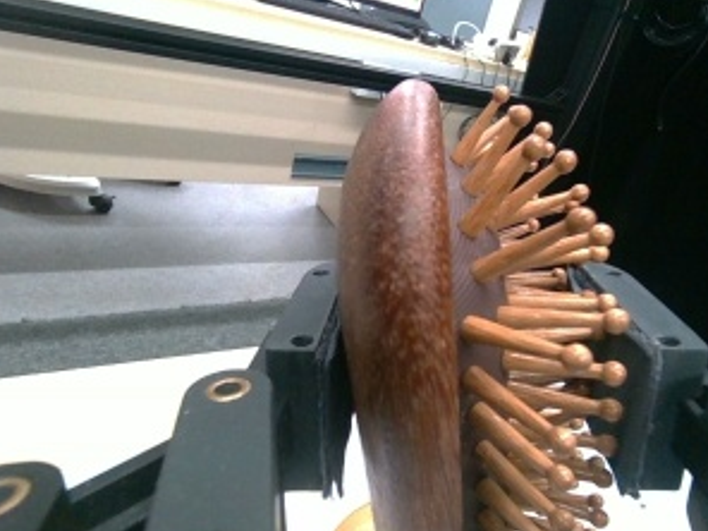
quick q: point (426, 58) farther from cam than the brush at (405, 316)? yes
